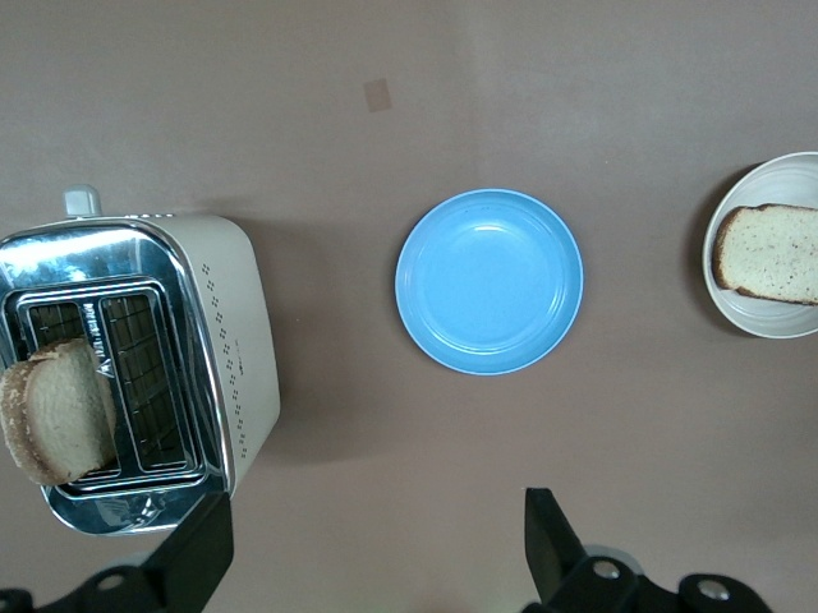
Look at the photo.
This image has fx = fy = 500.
(1) what is distance of the toaster at (160, 290) to the camera
(Unit: millimeters) A rough figure will do.
Solution: 355 mm
(2) Operator question: is the slice at (58, 415) to the gripper's left in this view?
Solution: Yes
(3) Relative to the gripper, where exactly is the blue plate at (490, 267): left/right, above/below, ahead/behind? (Unit: millimeters) A rough figure will do.
Solution: 93 mm to the right, 77 mm up, 379 mm forward
